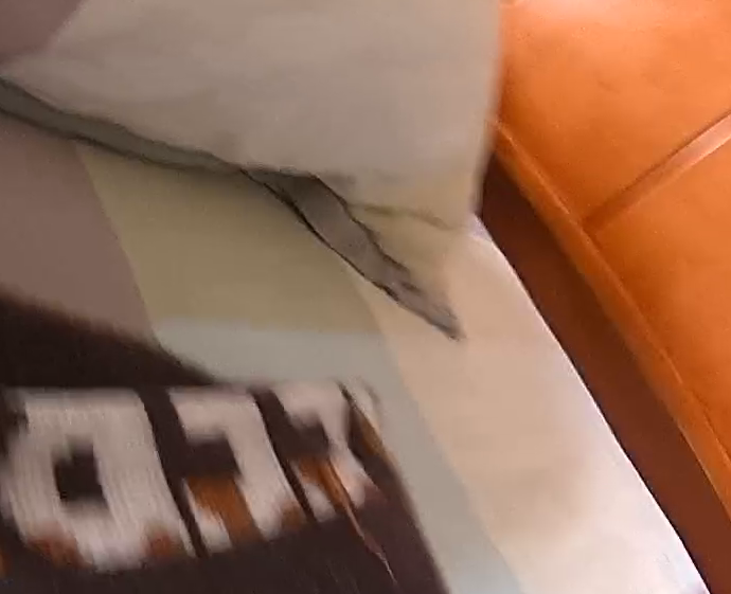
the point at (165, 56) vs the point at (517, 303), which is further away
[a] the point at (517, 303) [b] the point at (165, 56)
a
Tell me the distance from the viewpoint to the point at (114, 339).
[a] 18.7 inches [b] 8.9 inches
b
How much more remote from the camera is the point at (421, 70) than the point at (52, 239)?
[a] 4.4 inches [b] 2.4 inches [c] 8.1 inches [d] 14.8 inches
a
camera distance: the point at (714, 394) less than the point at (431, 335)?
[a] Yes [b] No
b
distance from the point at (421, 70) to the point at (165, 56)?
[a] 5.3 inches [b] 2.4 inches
a
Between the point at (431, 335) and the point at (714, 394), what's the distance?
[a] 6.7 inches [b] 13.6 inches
b
